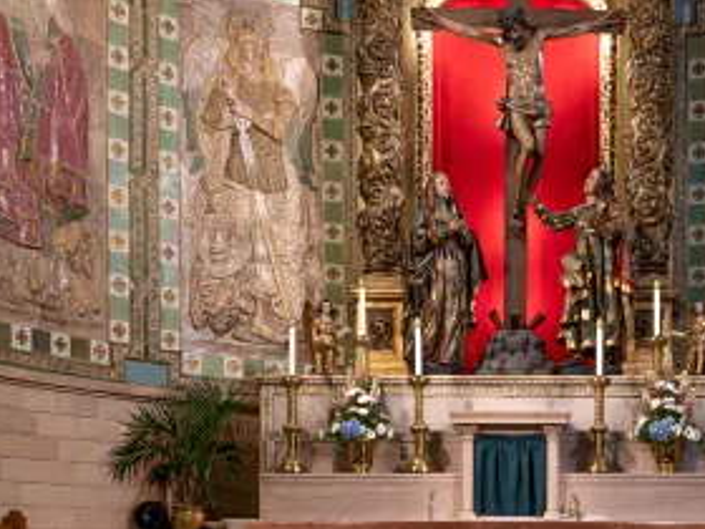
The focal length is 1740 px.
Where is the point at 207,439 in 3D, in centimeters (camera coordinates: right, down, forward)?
(-105, 127, 1270)

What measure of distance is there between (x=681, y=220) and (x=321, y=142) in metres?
2.99

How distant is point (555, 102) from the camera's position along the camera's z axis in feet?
46.6

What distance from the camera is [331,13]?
14.6 m

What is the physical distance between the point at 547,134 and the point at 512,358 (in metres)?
2.03

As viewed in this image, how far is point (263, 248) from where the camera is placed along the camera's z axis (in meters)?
13.9

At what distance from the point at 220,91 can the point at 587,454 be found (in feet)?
13.5

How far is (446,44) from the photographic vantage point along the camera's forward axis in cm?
1429

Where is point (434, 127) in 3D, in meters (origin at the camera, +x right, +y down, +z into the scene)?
(0.66, -1.11, 14.11)

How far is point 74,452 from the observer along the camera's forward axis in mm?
12633

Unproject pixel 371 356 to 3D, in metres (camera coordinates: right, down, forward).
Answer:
(0.14, 0.70, 13.33)

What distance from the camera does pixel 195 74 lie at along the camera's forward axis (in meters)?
13.9

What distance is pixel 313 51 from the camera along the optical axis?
14448 millimetres

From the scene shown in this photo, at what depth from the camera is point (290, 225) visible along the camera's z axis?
14079mm

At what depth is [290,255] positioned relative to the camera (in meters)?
14.0

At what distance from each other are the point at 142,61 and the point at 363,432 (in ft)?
11.5

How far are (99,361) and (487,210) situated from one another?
3.39 meters

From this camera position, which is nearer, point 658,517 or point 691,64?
point 658,517

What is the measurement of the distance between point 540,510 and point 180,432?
2686mm

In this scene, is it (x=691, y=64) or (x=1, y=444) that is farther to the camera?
(x=691, y=64)
